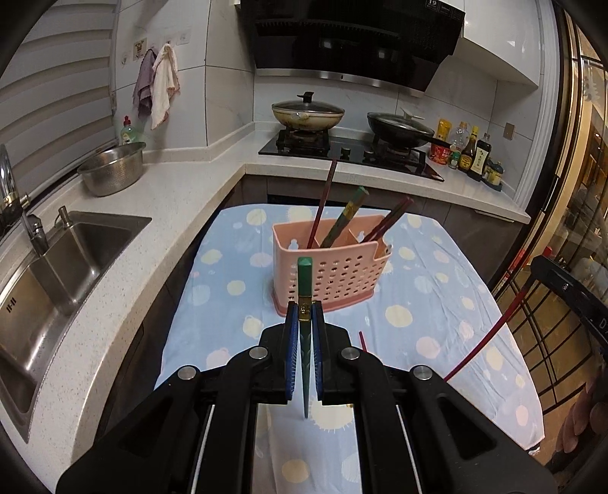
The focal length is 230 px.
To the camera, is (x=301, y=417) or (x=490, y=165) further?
(x=490, y=165)

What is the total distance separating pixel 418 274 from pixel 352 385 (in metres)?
0.47

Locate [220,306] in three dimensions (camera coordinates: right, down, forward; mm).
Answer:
(-143, 101, 368)

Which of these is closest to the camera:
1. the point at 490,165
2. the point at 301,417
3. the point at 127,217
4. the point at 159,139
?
the point at 301,417

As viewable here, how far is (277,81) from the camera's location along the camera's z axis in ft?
3.37

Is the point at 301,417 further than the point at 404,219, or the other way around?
the point at 404,219

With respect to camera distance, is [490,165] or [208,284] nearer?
[208,284]

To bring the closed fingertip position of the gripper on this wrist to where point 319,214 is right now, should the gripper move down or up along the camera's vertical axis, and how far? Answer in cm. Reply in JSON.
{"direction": "up", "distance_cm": 8.1}

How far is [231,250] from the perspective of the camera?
47.9 cm

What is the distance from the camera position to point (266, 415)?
0.793ft

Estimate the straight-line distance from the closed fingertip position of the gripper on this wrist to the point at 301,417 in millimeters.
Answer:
219

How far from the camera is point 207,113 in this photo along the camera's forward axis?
2.166 ft

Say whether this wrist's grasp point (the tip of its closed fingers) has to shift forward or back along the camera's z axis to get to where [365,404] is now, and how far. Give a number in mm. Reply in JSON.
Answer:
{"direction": "back", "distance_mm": 80}

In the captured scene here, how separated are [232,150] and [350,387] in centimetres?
96.2

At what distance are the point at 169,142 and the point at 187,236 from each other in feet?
1.72

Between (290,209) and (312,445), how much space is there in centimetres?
51.6

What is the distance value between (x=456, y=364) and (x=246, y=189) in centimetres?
81.2

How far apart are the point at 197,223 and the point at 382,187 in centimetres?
59.8

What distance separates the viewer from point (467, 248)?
891mm

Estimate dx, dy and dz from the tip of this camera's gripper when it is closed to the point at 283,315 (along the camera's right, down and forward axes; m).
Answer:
(-0.034, 0.078, 0.238)

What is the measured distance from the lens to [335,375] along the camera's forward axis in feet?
0.22

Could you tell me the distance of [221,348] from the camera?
310 mm

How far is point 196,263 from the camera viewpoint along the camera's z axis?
443 millimetres

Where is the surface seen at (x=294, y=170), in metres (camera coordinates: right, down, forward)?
(-0.035, -0.254, 0.752)

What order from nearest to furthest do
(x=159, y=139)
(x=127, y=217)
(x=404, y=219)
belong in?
(x=127, y=217) < (x=404, y=219) < (x=159, y=139)

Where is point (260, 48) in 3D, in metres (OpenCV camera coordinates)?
(-0.210, -0.947, 0.806)

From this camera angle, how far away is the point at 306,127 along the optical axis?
87.1 cm
